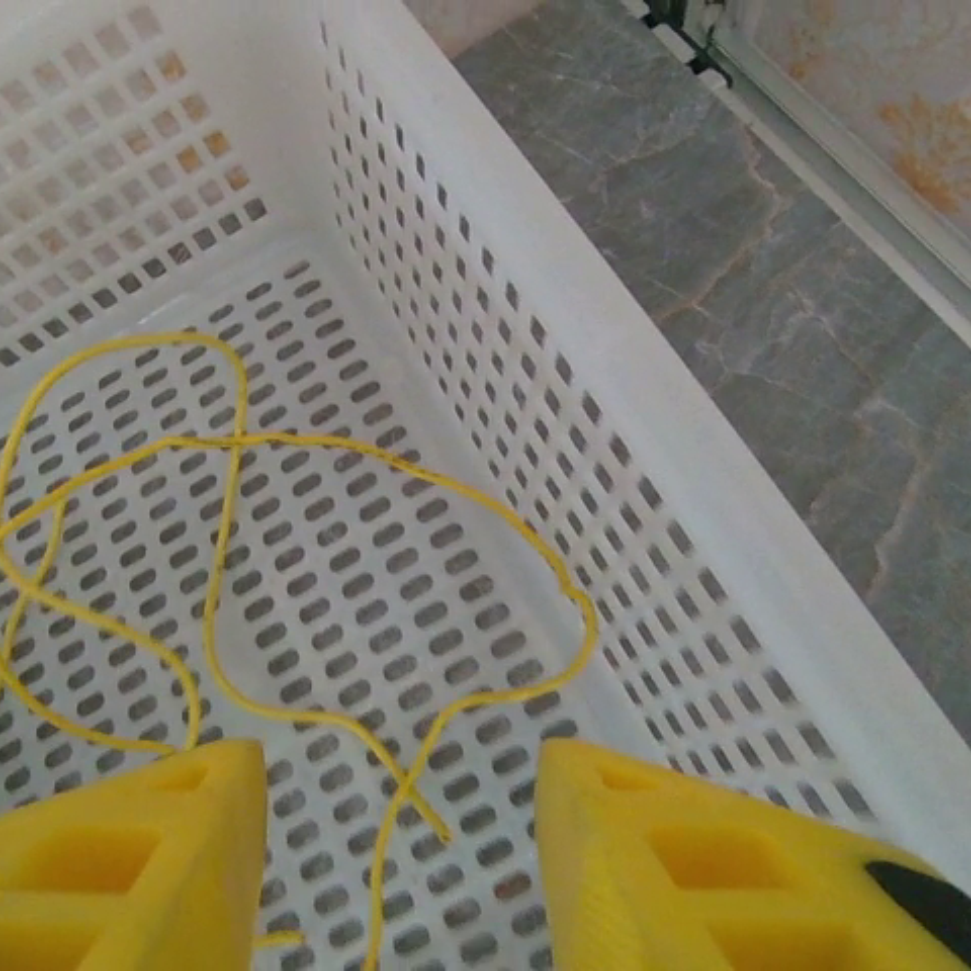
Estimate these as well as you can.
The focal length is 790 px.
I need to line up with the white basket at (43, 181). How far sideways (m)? Estimate: 0.111 metres left.
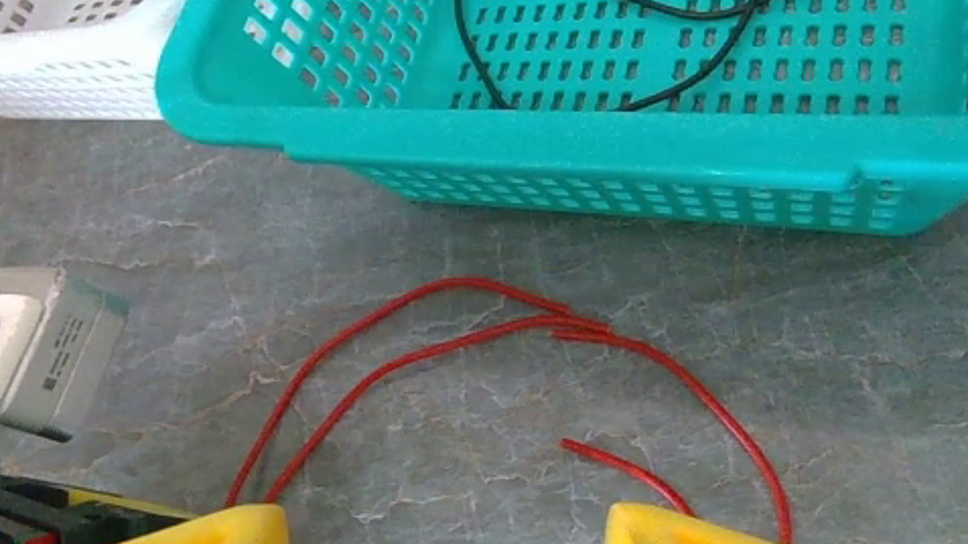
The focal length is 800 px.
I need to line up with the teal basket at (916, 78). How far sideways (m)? Estimate: 0.158 metres right.
